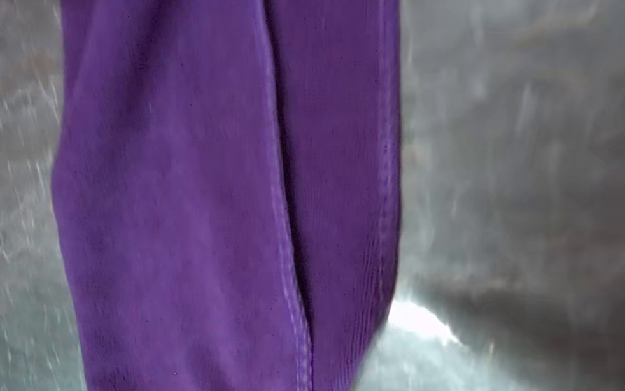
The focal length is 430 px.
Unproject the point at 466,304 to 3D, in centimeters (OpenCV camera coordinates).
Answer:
(4.8, 3.2, 12.7)

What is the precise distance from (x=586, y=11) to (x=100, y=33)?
6.87 inches

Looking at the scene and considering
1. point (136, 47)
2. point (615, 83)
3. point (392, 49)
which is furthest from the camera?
point (136, 47)

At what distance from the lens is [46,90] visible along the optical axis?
0.228m

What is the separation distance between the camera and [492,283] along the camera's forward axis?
12.3cm

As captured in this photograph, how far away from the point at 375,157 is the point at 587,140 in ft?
0.197

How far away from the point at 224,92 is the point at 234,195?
3.5 centimetres

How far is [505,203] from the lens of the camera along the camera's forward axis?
0.119m

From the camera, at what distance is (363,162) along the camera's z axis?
0.140m

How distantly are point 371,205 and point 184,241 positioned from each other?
0.271ft

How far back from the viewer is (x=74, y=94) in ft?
0.670

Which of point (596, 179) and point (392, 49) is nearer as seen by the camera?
point (596, 179)

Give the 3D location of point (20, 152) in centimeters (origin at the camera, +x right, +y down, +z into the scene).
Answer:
(-15.3, -2.0, 24.8)

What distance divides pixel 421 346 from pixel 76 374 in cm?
20.4

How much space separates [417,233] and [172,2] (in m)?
0.119

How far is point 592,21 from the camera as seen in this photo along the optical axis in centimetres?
10.4

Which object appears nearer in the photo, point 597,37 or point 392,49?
point 597,37

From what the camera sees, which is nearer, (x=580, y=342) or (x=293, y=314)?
(x=580, y=342)

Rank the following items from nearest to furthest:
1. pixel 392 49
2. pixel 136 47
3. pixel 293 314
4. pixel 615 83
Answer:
pixel 615 83 < pixel 392 49 < pixel 293 314 < pixel 136 47

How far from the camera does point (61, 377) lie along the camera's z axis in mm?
255

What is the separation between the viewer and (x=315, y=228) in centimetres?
15.1

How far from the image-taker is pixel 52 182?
0.222 metres

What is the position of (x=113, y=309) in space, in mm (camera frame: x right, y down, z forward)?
(-93, 51, 212)
